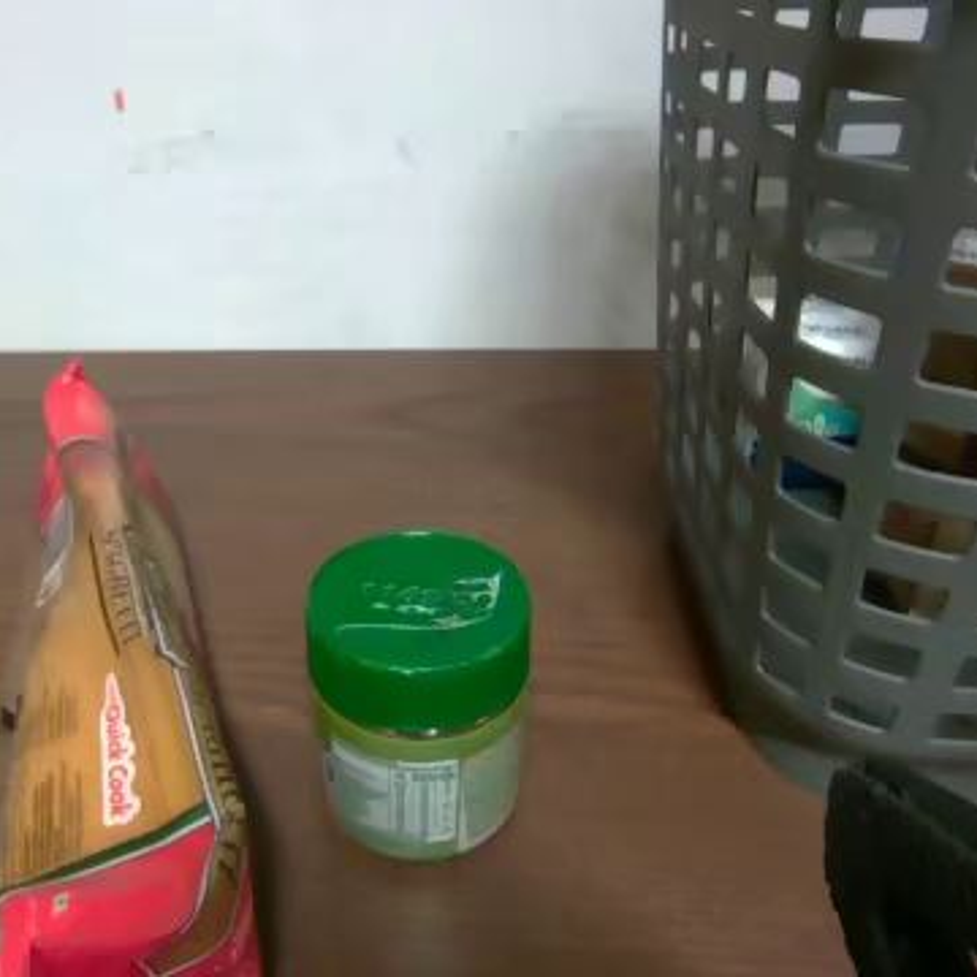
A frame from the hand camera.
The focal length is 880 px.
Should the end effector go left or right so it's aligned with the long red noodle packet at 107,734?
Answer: I'd say left.
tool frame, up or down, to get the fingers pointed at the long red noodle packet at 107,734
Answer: Go down.
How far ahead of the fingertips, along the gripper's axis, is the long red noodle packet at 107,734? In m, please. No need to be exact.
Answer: 0.14 m more.
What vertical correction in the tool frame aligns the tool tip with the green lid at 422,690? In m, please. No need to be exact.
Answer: Move 0.08 m down.
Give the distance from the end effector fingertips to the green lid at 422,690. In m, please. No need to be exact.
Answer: My estimate: 0.14 m.
